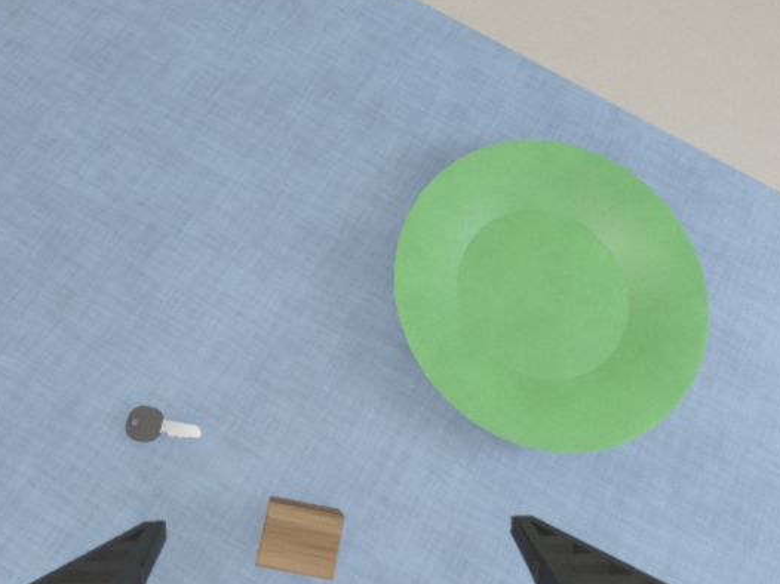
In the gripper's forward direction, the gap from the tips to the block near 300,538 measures 11 centimetres.
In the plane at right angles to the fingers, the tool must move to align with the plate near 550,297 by 13 centimetres right and 2 centimetres up.
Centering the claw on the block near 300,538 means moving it 2 centimetres left and 8 centimetres down.
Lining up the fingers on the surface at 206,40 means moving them 8 centimetres left and 17 centimetres up.
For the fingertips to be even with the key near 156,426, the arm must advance 15 centimetres.
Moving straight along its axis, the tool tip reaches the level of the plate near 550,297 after 20 centimetres.
